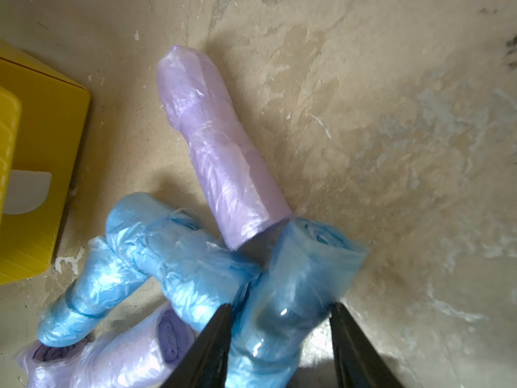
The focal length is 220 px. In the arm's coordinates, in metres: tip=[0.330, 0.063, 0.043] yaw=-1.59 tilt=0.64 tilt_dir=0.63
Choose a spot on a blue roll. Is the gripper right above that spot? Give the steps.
Blue roll: pixel (293, 286)
Going straight down, the gripper lands at: (280, 316)
Offset right in the picture ≈ 0.007 m
Offset up in the picture ≈ 0.013 m
Picture right, in the arm's axes = (cos(yaw), sin(yaw)) = (cos(-1.59), sin(-1.59)) = (-0.019, -1.000)
Picture up, in the arm's axes = (-sin(yaw), cos(yaw)) = (1.000, -0.019)
Move = offset right × picture right + offset up × picture up = 0.007 × (-0.019, -1.000) + 0.013 × (1.000, -0.019) = (0.013, -0.007) m
New position = tip + move = (0.330, 0.063) + (0.013, -0.007) = (0.343, 0.056) m
Distance to move = √(0.013² + (-0.007)²) = 0.015 m
Lined up (within 0.02 m)? 0.015 < 0.02, so yes
